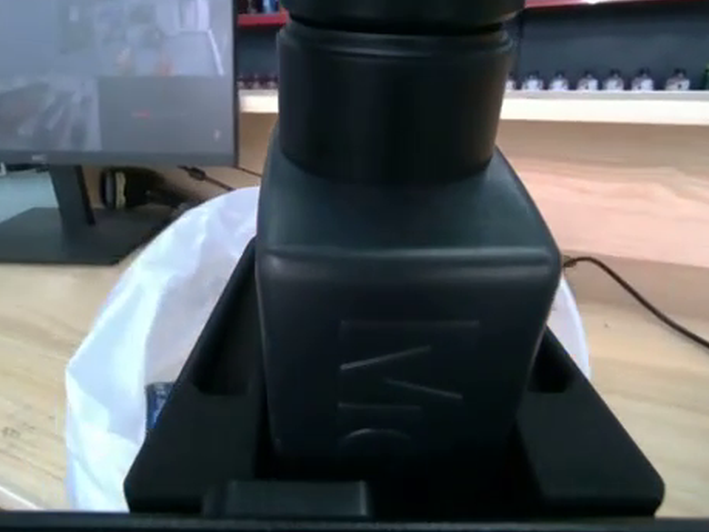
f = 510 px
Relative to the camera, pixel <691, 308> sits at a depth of 47.5 cm.
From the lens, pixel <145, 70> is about 56.3 cm away.
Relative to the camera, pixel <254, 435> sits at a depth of 7.3 cm.
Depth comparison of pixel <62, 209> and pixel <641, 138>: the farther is pixel <62, 209>.
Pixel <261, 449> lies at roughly 7.3 cm from the camera.
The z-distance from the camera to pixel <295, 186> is 7.0 cm.
